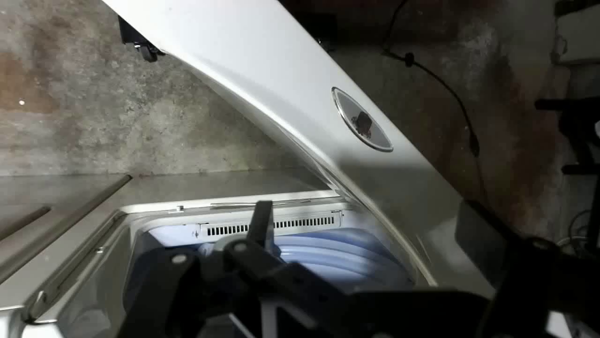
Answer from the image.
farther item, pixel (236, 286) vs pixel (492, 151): pixel (492, 151)
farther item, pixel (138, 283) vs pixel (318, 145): pixel (138, 283)
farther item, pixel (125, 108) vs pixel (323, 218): pixel (125, 108)
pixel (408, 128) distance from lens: 132.1 cm
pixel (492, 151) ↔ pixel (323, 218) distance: 98.8 cm
